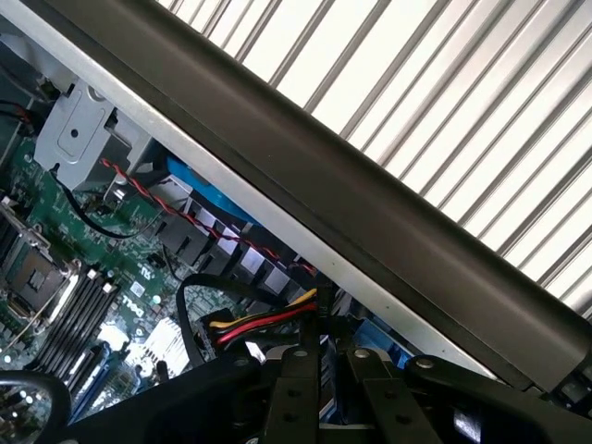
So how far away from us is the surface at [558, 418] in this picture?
7.5 centimetres
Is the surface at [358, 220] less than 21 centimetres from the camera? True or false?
true
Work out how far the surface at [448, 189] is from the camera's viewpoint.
30.1 centimetres
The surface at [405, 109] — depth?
30.4 centimetres
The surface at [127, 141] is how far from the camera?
24.8 centimetres
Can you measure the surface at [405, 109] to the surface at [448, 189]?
7.5 centimetres
